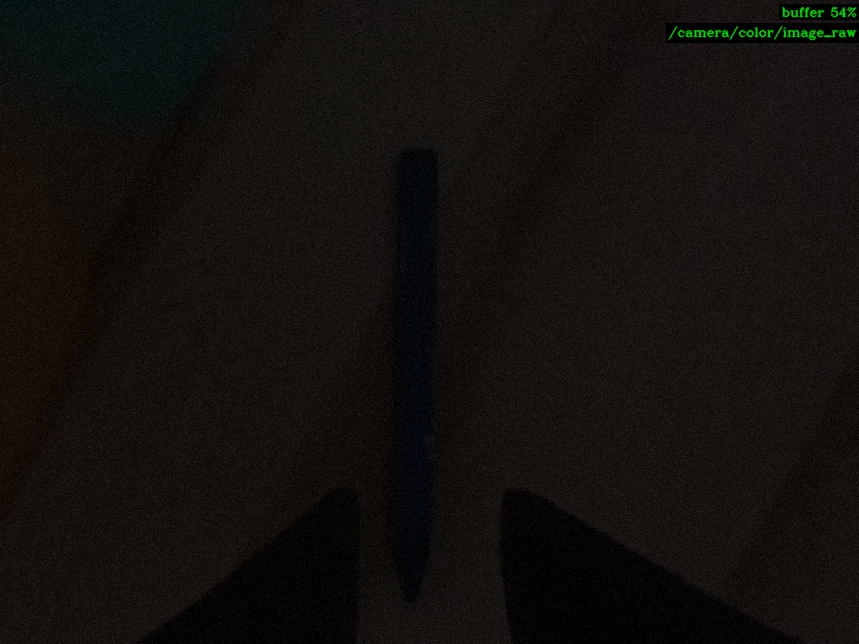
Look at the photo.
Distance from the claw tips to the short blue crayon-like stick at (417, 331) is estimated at five centimetres.
